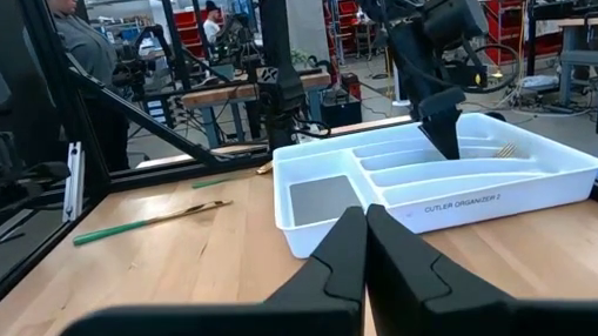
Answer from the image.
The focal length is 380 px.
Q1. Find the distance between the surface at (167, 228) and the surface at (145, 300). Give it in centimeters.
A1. 16.9

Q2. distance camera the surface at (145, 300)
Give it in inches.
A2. 16.7

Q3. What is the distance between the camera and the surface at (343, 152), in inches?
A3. 25.2

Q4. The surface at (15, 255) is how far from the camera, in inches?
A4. 22.6

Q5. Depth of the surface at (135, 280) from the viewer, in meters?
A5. 0.462

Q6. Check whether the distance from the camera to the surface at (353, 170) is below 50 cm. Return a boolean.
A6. False

